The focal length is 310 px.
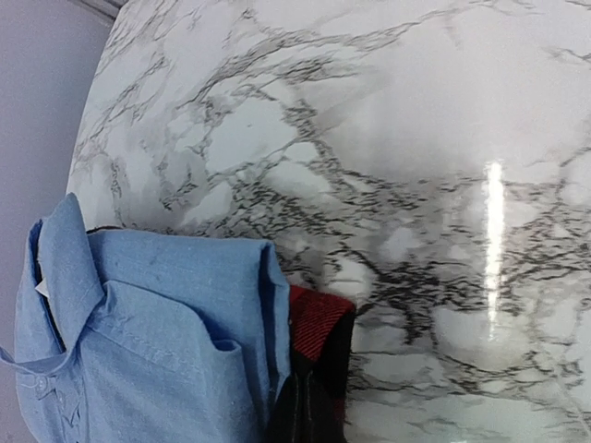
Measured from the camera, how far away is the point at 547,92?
3.61 inches

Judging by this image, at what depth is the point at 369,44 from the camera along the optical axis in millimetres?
131

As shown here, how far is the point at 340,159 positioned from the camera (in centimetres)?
13.2

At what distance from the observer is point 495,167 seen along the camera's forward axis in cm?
10.2

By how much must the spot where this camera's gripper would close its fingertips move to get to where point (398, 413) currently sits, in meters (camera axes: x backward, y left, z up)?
(-0.014, -0.039, -0.023)

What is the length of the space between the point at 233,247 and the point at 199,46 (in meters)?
0.187

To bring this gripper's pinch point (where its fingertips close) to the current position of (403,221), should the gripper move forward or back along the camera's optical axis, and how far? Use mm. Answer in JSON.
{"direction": "forward", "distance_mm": 24}

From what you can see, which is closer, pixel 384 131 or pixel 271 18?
pixel 384 131

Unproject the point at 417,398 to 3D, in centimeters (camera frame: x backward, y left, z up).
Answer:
(-10.5, -4.6, -6.7)

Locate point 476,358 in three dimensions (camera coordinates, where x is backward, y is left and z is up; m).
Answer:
(-0.097, -0.065, -0.049)

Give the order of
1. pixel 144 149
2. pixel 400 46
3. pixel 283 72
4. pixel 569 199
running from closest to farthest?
pixel 569 199
pixel 400 46
pixel 283 72
pixel 144 149

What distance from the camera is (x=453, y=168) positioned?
0.109 metres

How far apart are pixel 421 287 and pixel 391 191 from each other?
4.0cm

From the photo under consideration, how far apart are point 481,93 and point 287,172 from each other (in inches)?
3.70

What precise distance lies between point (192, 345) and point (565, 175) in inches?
5.43

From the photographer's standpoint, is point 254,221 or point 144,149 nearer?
point 254,221

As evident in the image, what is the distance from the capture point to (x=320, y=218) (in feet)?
0.439

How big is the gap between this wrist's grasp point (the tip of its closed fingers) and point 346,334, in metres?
0.025

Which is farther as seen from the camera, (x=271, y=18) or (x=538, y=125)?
(x=271, y=18)

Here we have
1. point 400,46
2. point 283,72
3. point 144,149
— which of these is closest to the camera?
point 400,46

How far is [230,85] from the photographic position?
0.171 meters

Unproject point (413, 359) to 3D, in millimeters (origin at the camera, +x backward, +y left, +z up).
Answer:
(-108, -43, -51)

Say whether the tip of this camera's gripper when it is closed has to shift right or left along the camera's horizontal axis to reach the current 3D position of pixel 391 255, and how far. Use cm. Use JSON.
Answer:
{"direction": "right", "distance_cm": 3.4}

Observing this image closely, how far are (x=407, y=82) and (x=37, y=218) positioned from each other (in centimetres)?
39.7

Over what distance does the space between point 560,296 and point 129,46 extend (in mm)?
389

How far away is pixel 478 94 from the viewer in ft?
0.348

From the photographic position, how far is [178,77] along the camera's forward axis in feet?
0.652
